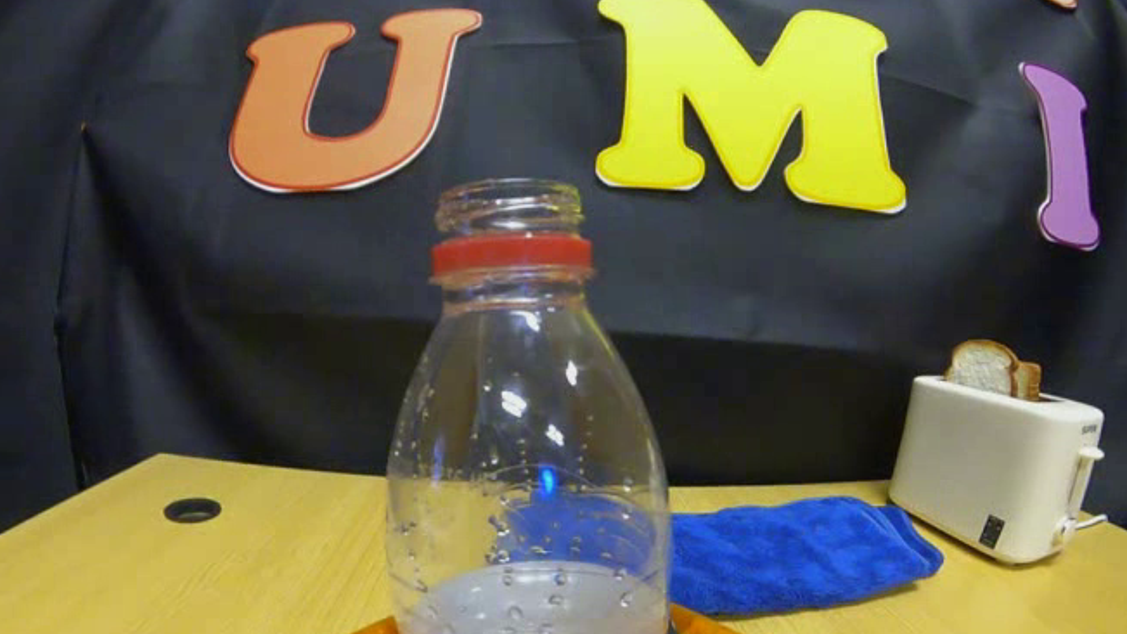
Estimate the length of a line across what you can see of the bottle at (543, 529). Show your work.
Real span ≈ 5.4 cm
Edge pixels: (386, 529), (669, 529)
Span in the image = 669 - 386 = 283 px
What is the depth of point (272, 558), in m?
0.33
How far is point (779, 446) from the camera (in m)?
0.50
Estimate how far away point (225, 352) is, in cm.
49.3
